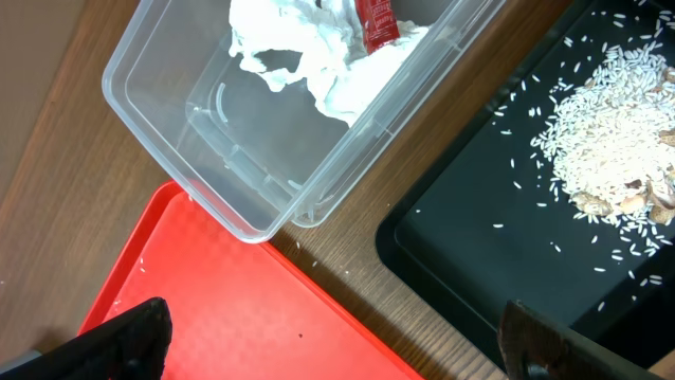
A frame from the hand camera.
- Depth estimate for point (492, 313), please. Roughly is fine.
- Its depth is about 0.28 m.
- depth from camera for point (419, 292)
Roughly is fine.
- It's about 0.28 m away.
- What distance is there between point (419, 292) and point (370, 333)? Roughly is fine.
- My estimate is 0.06 m.
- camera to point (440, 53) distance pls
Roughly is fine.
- That's 0.27 m.
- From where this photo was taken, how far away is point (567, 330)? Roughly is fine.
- Somewhere near 0.07 m.
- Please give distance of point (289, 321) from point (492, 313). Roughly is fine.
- roughly 0.18 m
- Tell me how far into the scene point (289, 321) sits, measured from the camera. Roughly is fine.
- Point (289, 321) sits about 0.33 m away.
